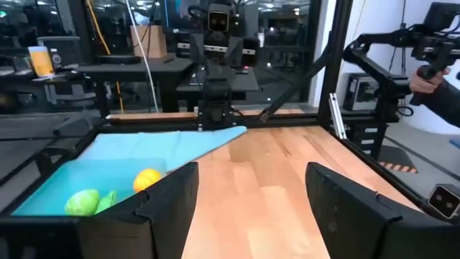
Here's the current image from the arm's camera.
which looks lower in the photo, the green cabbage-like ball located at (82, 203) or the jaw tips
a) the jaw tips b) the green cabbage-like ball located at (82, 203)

b

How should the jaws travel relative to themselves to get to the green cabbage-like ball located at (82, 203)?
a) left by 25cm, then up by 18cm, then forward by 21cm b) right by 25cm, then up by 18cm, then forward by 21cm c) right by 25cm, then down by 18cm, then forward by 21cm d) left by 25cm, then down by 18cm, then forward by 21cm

d

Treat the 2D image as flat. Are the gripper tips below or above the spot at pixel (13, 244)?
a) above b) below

a

